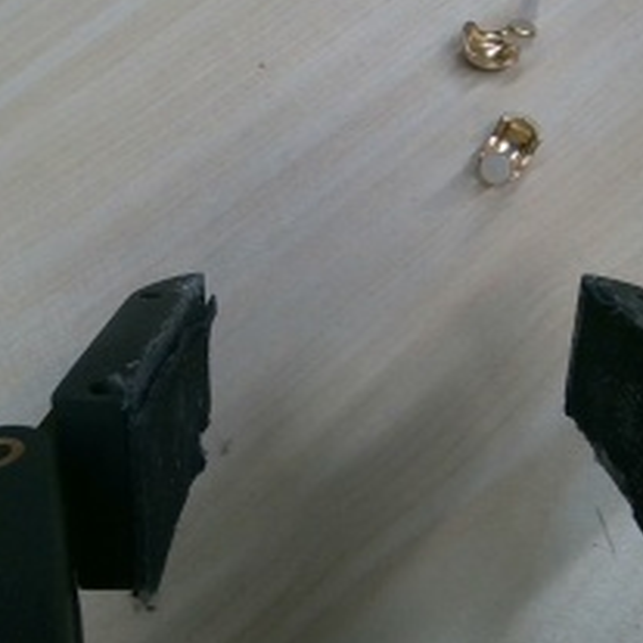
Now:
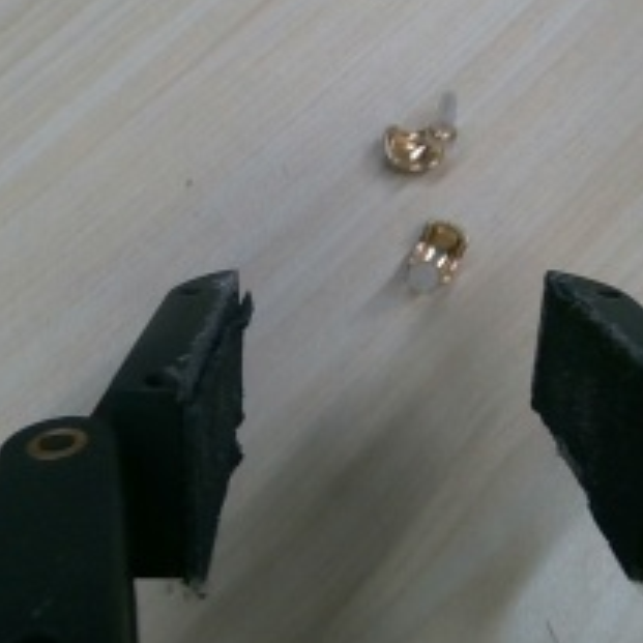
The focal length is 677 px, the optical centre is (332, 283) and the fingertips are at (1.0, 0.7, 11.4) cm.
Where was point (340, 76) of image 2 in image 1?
out of view
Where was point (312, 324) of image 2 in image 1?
[379, 209]
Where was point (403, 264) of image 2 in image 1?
[474, 157]
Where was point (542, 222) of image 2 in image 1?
[614, 127]
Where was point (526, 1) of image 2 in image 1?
out of view
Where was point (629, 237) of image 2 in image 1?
out of view
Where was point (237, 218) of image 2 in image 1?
[309, 103]
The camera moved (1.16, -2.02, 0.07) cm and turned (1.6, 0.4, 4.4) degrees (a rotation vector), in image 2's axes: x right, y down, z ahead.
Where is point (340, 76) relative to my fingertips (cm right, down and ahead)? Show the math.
Match in image 1: out of view, so can't triangulate
Estimated depth ≈ 15.5 cm
Right of the camera = (x − centre x) × depth / focal length = (340 − 332) × 15.5 / 677 = 0.2 cm
Down from the camera = (y − centre y) × depth / focal length = (76 − 283) × 15.5 / 677 = -4.7 cm
From the fingertips = (right, down, depth) − fingertips = (0.2, -4.7, 15.5) − (1.0, 0.7, 11.4) = (-0.8, -5.4, 4.1) cm
Between the fingers? no
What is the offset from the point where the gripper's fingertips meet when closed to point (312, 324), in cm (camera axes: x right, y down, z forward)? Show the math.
Match in image 1: (379, 209)
Lens distortion: small
Corrected for the turn = (379, 209) rotated by (-1.6, -0.4, -4.4) degrees = (369, 225)
Parallax in y = 225 − 324 = -99 px
Pixels from centre = 225 − 283 = -58 px
Depth = (focal length × move down − pixels from centre × move ahead) / parallax = (677 × (-2.02) − (-58) × 0.07) / (-99) = (-1367.54 − (-4.06)) / (-99) = -1363.48 / (-99) = 13.8 cm
Right of the camera = (x − centre x) × depth / focal length = (312 − 332) × 13.8 / 677 = -0.4 cm
Down from the camera = (y − centre y) × depth / focal length = (324 − 283) × 13.8 / 677 = 0.8 cm
From the fingertips = (right, down, depth) − fingertips = (-0.4, 0.8, 13.8) − (1.0, 0.7, 11.4) = (-1.4, 0.1, 2.4) cm
Between the fingers? no
